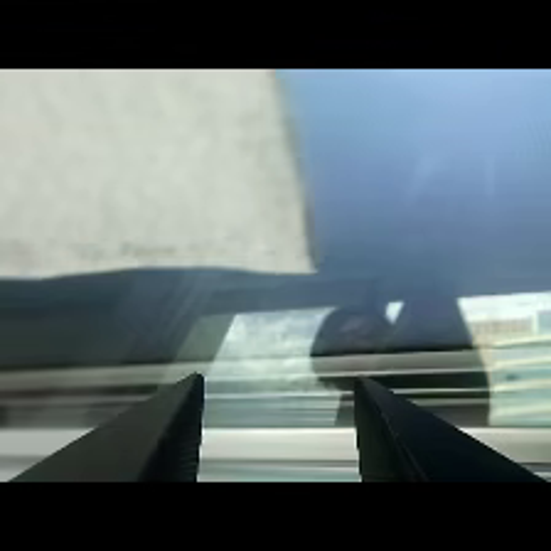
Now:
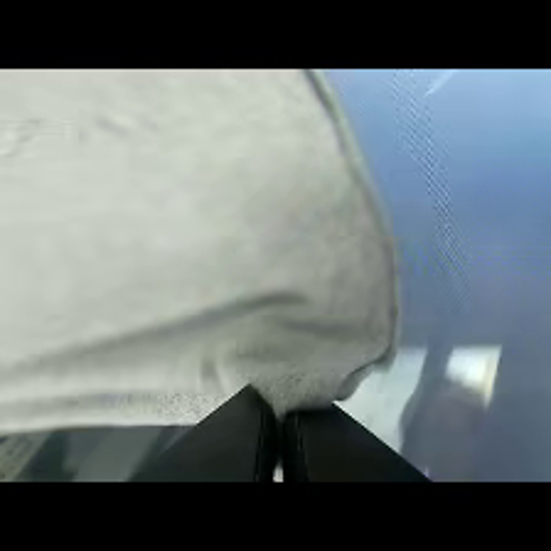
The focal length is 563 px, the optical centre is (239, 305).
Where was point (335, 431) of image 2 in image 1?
on the gripper
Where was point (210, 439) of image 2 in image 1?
on the gripper
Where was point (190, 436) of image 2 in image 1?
on the gripper
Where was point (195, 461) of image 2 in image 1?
on the gripper
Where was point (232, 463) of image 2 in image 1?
on the gripper
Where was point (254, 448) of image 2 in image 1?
on the gripper
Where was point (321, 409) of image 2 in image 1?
on the gripper
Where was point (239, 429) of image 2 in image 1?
on the gripper
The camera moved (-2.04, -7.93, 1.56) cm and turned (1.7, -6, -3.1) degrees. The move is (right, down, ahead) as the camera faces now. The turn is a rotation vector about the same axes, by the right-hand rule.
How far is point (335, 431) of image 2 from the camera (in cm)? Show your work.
Same point in image 1: it moves with the camera, so can't triangulate
Depth ≈ 12.1 cm
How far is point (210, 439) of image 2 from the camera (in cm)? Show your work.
Same point in image 1: it moves with the camera, so can't triangulate
Depth ≈ 11.7 cm
